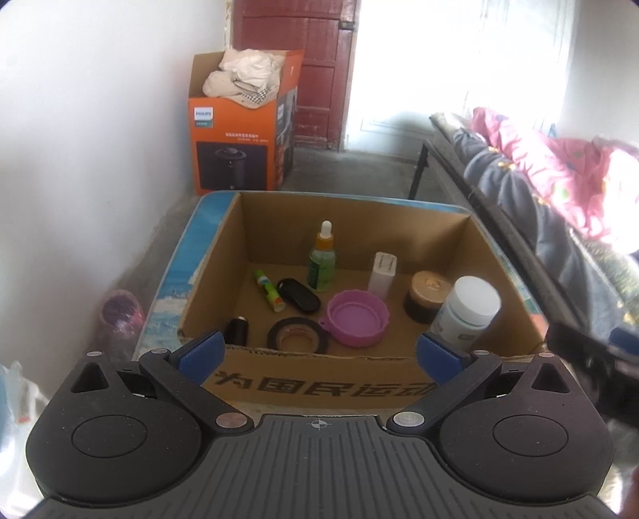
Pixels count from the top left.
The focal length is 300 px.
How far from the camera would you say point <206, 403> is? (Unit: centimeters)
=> 6.5 cm.
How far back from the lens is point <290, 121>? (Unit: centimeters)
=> 140.3 cm.
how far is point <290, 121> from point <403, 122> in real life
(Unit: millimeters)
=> 864 mm.
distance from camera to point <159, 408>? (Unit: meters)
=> 0.059 m.
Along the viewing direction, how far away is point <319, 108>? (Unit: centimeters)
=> 178.0 cm.
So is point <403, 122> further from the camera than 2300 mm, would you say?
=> No.
